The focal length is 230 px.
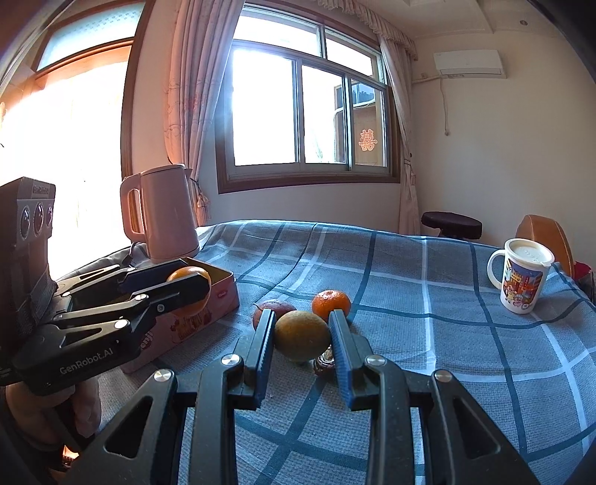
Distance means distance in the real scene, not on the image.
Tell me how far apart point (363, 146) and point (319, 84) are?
0.74 meters

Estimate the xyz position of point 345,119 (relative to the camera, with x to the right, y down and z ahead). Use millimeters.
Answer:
(381, -1180, 1687)

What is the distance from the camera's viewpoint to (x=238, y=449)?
4.80 inches

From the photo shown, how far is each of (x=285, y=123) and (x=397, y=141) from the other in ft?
4.24

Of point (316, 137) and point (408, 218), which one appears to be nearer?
point (316, 137)

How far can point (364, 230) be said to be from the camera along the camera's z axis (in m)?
0.46

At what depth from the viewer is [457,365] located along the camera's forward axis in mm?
178

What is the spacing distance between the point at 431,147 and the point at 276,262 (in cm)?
244.7

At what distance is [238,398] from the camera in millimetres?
65

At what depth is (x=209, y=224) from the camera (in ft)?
3.77

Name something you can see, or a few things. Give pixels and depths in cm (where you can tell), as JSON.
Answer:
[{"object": "dark reddish fruit", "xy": [282, 306], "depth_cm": 23.4}, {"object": "blue checked woven cloth", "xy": [409, 299], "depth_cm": 31.4}, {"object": "small dimpled tangerine", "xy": [330, 304]}]

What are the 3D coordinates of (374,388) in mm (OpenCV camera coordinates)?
(26, 46, 67)

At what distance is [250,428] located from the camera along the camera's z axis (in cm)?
14.2

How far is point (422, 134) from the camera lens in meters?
2.01

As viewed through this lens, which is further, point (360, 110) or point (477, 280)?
point (360, 110)

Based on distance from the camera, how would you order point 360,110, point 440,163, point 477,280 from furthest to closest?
point 440,163 > point 360,110 > point 477,280

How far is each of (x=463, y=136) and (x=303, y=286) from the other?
2458 millimetres

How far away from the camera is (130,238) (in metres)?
0.45
